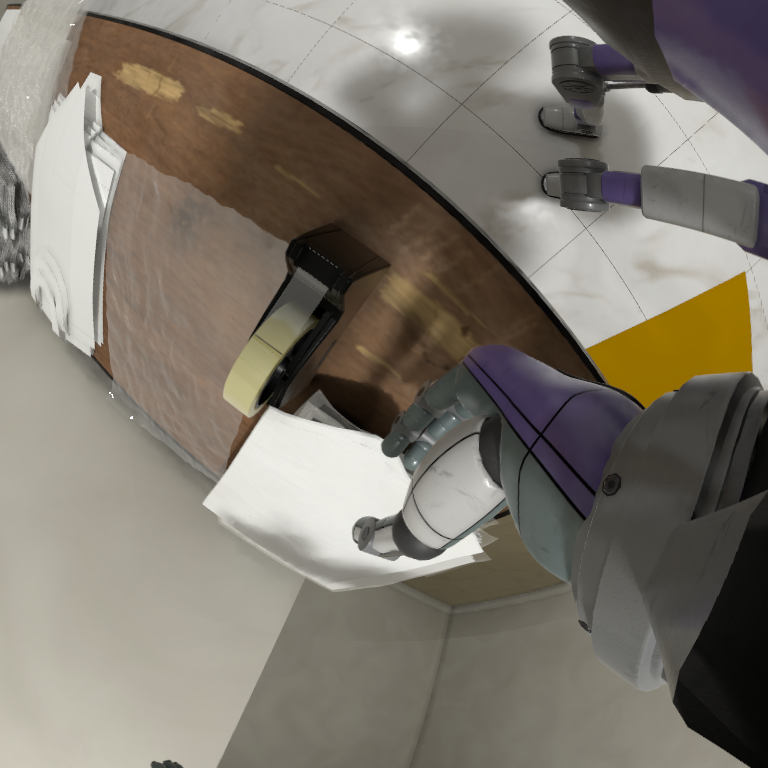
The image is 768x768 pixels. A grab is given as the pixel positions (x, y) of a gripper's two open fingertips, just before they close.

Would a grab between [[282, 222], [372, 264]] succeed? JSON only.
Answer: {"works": false, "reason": "off_balance"}

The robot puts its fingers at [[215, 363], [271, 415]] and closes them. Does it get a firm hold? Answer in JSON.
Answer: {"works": false, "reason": "slips"}

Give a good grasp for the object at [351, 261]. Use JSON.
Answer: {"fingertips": [[243, 311], [310, 371]]}

